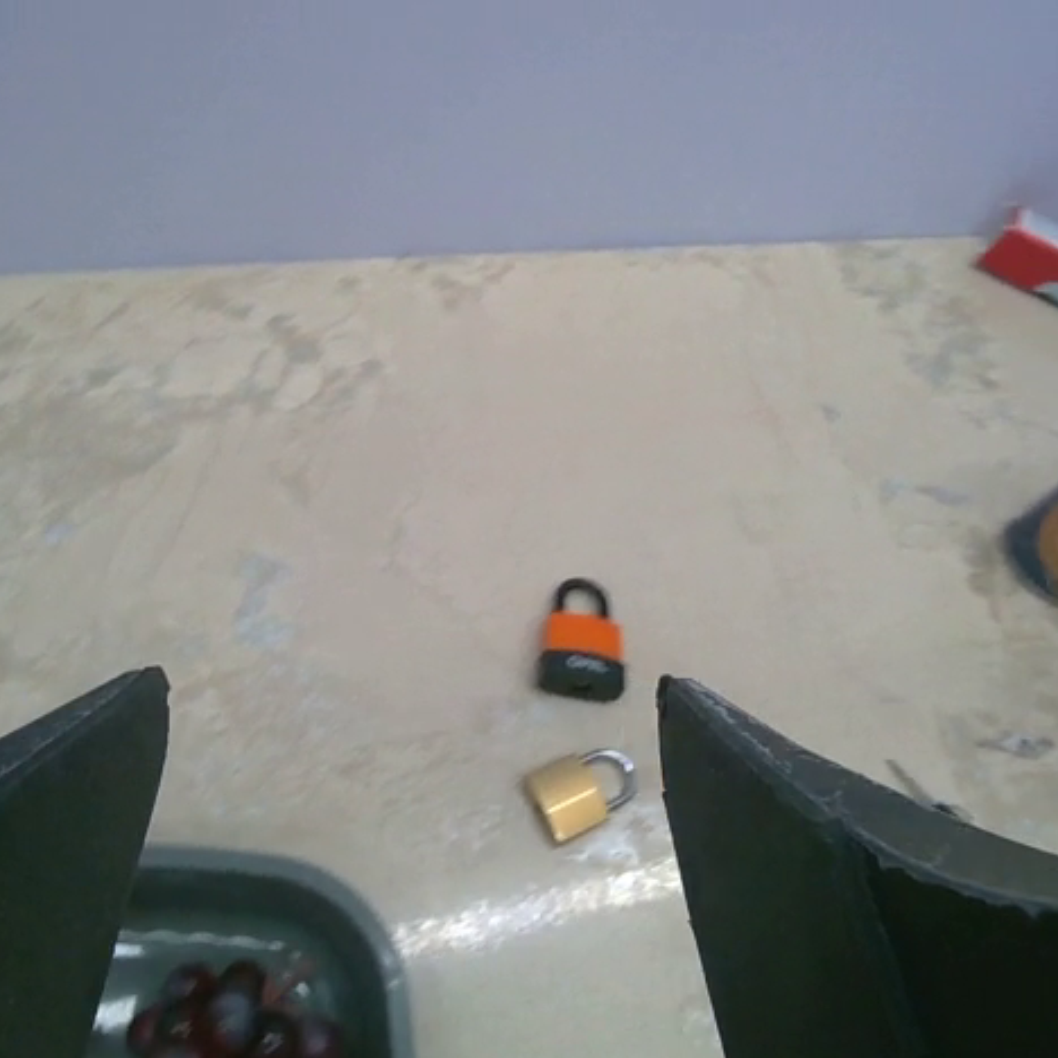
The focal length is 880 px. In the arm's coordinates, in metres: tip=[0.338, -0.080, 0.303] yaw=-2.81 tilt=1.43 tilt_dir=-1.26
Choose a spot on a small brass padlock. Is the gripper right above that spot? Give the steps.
Small brass padlock: at (566, 792)
Spot straight below the gripper: (342, 953)
Gap right in the image ~ 0.106 m
Gap up in the image ~ 0.079 m
Image right, in the arm's axes = (cos(yaw), sin(yaw)) = (cos(-2.81), sin(-2.81)) = (-0.946, -0.326)
Image up, in the arm's axes = (-sin(yaw), cos(yaw)) = (0.326, -0.946)
Move = gap right * image right + gap up * image up = 0.106 * (-0.946, -0.326) + 0.079 * (0.326, -0.946) = (-0.075, -0.109) m
New position = tip + move = (0.338, -0.080) + (-0.075, -0.109) = (0.263, -0.189) m
Distance to move = sqrt((-0.075)**2 + (-0.109)**2) = 0.132 m
Lined up (within 0.02 m)? 0.132 >= 0.02, so no
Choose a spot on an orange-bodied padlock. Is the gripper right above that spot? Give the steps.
Orange-bodied padlock: at (582, 661)
Spot straight below the gripper: (342, 953)
Gap right in the image ~ 0.117 m
Gap up in the image ~ 0.145 m
Image right, in the arm's axes = (cos(yaw), sin(yaw)) = (cos(-2.81), sin(-2.81)) = (-0.946, -0.326)
Image up, in the arm's axes = (-sin(yaw), cos(yaw)) = (0.326, -0.946)
Move = gap right * image right + gap up * image up = 0.117 * (-0.946, -0.326) + 0.145 * (0.326, -0.946) = (-0.063, -0.175) m
New position = tip + move = (0.338, -0.080) + (-0.063, -0.175) = (0.275, -0.255) m
Distance to move = sqrt((-0.063)**2 + (-0.175)**2) = 0.186 m
Lined up (within 0.02 m)? 0.186 >= 0.02, so no
